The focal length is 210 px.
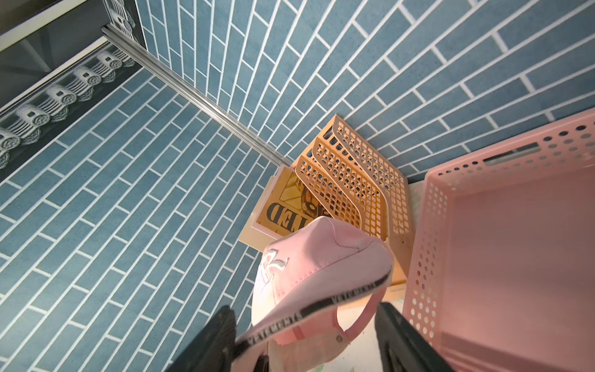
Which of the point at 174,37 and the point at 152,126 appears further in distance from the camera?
the point at 152,126

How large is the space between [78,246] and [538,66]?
38.69 inches

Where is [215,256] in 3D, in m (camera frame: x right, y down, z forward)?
(-0.268, 0.190, 0.662)

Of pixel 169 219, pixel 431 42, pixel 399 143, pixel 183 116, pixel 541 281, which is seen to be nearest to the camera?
pixel 541 281

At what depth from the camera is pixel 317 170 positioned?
2.088 ft

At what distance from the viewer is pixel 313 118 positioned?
598mm

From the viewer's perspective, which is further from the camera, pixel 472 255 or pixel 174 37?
pixel 174 37

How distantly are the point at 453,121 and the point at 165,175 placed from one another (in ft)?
2.530

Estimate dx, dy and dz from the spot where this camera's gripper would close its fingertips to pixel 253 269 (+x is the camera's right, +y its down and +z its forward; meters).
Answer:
(-0.159, 0.194, 0.620)

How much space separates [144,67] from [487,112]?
3.070 ft

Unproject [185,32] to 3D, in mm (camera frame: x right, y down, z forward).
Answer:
(-304, -394, 551)

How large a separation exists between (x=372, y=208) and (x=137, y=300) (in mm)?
683

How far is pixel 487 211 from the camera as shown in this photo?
38.6 centimetres

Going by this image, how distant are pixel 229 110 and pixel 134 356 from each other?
718 mm

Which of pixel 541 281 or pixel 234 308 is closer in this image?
pixel 541 281

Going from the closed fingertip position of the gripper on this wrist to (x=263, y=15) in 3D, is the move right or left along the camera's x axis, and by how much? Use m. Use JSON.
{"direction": "left", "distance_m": 0.077}

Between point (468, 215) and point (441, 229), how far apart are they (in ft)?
0.192

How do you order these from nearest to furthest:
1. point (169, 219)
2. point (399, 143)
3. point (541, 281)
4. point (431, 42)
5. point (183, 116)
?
point (541, 281)
point (431, 42)
point (399, 143)
point (169, 219)
point (183, 116)

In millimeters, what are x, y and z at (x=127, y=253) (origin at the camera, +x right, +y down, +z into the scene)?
(-464, 152, 560)

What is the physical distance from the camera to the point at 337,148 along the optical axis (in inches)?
24.76

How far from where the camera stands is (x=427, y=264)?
0.372 meters

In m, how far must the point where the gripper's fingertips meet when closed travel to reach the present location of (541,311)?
0.363

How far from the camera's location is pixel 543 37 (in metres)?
0.289

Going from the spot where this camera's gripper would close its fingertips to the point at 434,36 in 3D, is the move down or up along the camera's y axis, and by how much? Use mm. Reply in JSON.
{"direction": "up", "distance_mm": 292}

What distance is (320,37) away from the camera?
16.48 inches

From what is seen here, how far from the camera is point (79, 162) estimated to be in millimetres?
554

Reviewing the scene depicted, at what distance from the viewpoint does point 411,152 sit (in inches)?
21.61
